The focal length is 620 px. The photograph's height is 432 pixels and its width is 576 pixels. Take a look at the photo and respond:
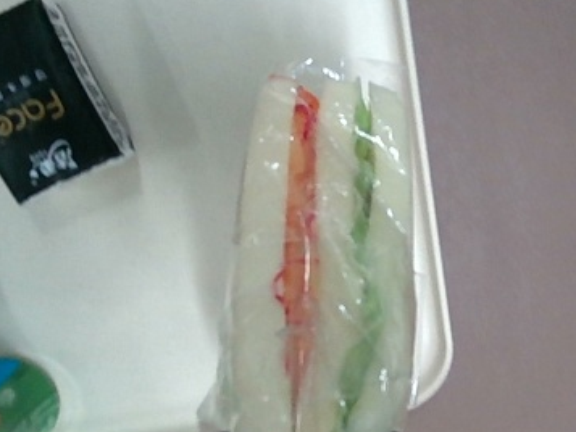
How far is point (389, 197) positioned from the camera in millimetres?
158

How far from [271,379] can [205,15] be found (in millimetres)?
198

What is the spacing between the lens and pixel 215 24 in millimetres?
288

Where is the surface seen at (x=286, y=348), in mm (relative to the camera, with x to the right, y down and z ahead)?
(0, 31, 143)

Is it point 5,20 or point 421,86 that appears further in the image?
point 421,86

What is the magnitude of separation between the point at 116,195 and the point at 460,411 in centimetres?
20.8

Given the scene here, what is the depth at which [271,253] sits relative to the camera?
15.2 cm

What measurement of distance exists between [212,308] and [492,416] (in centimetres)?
16.0

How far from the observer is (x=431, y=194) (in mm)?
296

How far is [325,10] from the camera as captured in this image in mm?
283

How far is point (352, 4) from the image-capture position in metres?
0.282

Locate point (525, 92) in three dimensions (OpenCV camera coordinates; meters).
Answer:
(0.112, -0.058, 0.286)

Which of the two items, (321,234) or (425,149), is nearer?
(321,234)

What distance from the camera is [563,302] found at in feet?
1.002

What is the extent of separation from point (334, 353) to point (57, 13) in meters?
0.214

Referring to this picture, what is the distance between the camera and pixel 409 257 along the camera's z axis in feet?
0.511

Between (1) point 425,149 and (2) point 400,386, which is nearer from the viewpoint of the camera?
(2) point 400,386

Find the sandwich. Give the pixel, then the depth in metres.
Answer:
(313,344), 0.142 metres
